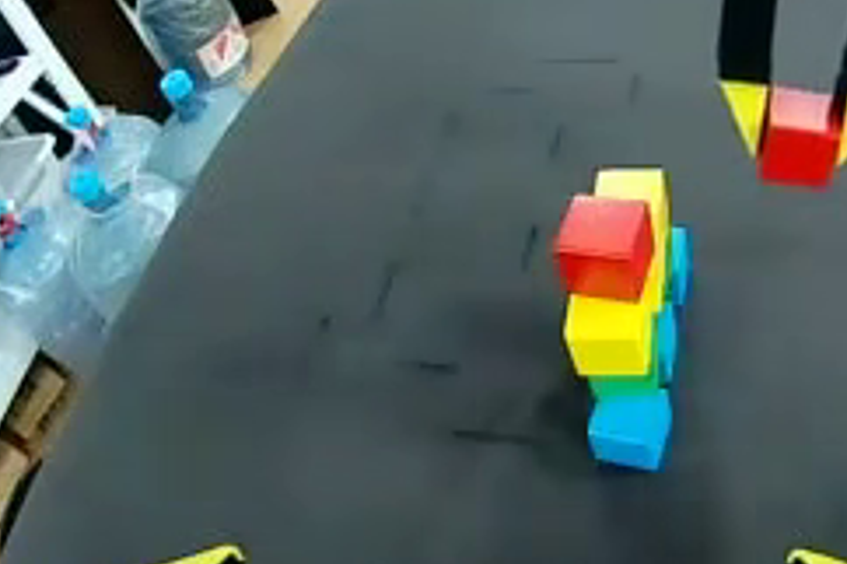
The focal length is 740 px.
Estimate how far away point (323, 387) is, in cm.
41.2
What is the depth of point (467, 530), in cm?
34.3
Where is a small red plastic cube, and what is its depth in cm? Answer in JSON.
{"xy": [603, 243], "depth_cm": 27.3}
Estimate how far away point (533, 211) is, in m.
0.455
